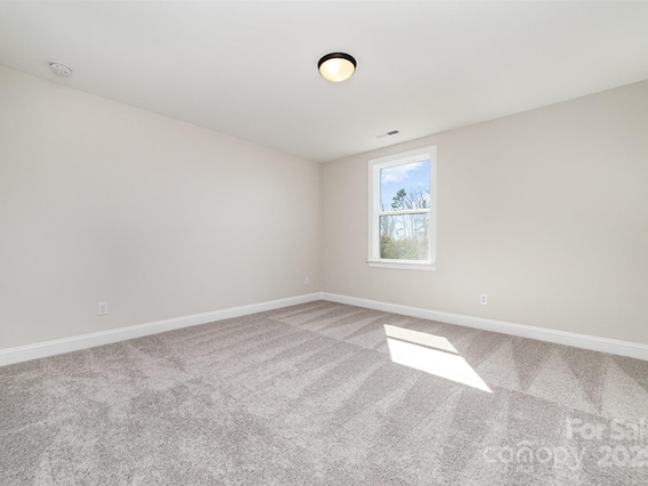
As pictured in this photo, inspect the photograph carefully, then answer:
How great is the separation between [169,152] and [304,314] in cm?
273

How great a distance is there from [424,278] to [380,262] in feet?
2.43

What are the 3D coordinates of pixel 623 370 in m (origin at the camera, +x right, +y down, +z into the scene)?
(2.43, 1.04, 2.38)

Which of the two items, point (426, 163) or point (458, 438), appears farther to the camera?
point (426, 163)

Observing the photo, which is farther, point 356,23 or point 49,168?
point 49,168

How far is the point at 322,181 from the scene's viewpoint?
17.5 ft

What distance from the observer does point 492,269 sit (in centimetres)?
346

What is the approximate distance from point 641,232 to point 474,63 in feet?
7.07

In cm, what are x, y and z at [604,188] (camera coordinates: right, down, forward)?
(269, -52, 281)

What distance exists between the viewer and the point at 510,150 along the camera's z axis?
332cm

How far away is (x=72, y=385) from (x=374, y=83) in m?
3.45

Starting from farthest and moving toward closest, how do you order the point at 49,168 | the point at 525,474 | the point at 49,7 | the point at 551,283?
the point at 551,283
the point at 49,168
the point at 49,7
the point at 525,474

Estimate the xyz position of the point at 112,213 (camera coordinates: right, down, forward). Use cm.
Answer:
(-221, -30, 295)

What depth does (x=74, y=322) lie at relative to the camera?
270 centimetres

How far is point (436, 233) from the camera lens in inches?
154

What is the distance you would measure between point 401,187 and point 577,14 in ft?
8.68

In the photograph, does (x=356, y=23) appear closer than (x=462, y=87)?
Yes

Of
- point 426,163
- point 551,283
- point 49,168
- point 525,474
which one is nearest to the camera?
point 525,474

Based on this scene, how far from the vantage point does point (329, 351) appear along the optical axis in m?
2.74

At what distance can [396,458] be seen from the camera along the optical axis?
4.56 feet

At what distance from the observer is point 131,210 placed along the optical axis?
307cm

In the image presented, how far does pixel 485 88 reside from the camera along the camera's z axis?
2.75 meters

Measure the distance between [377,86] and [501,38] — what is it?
992mm
